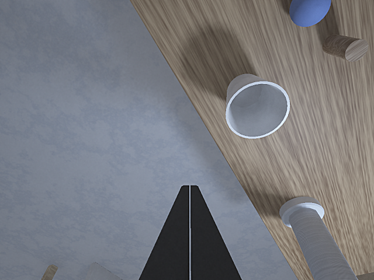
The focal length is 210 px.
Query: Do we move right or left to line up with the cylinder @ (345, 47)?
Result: Right.
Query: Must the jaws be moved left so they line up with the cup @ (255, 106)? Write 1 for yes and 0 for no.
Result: 0
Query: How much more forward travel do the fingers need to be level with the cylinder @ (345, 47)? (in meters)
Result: 0.178 m.
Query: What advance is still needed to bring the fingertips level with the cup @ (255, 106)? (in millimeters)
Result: 217 mm.
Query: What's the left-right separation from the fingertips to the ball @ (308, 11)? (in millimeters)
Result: 135 mm to the right.
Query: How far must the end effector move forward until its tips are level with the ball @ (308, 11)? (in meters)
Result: 0.186 m.
